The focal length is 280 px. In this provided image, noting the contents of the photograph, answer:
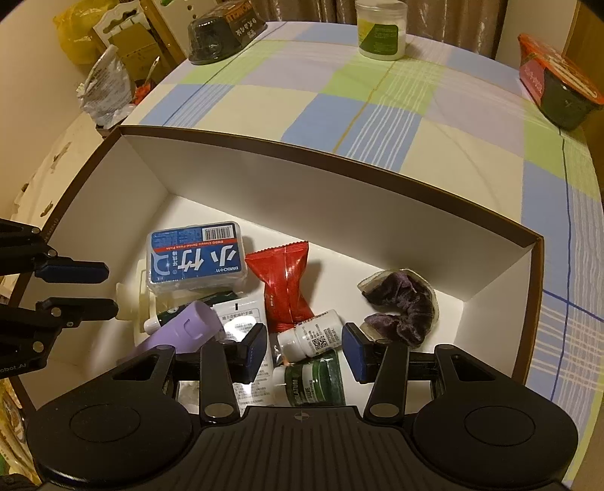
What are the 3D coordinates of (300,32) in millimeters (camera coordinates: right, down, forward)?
(1, -448, 422)

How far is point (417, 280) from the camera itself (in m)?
0.19

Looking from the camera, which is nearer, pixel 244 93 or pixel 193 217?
pixel 193 217

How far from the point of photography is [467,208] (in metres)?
0.12

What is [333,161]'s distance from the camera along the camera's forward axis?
0.464ft

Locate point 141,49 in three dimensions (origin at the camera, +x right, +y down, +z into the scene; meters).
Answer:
(-0.634, -0.844, 0.753)

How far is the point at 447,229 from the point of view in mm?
140

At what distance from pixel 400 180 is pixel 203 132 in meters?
0.13

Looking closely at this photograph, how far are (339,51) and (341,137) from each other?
22.3 centimetres

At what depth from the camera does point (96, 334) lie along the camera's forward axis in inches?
9.37

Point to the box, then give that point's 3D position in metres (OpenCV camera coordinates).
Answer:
(264, 182), at (-0.024, -0.054, 0.188)

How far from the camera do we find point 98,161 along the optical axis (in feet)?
0.64

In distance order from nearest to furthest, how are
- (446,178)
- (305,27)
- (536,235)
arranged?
(536,235), (446,178), (305,27)

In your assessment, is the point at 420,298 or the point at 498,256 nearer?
the point at 498,256

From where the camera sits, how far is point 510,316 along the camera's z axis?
11.4 cm

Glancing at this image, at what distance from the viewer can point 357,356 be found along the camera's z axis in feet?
0.33

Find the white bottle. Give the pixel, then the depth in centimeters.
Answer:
(315, 336), 18.7 centimeters

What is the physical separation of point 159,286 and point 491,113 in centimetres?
43.5

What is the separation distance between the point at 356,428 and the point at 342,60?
464 mm
